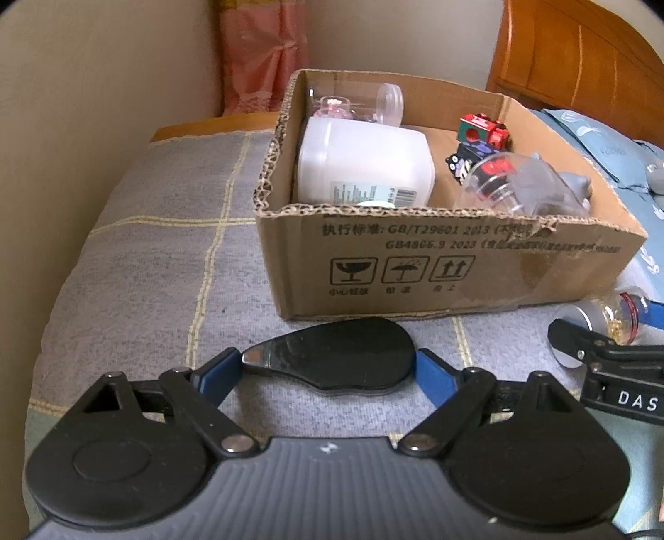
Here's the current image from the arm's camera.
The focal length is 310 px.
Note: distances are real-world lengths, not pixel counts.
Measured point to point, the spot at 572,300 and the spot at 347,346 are 17.7 cm apart.
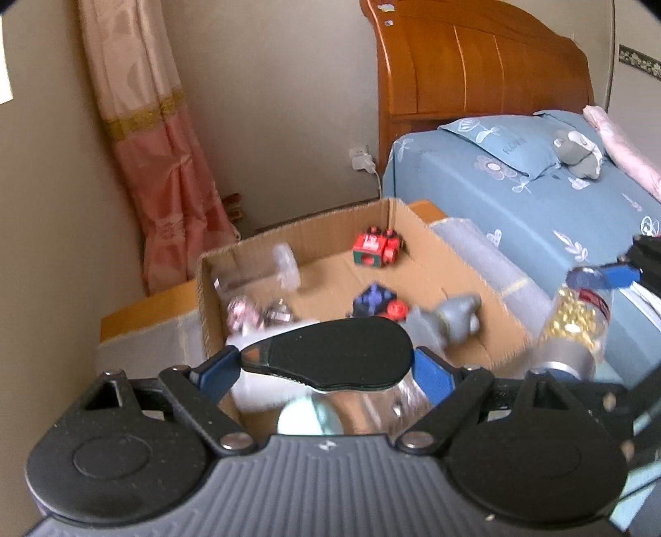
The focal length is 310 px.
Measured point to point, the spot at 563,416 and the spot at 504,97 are 154.3 cm apart.
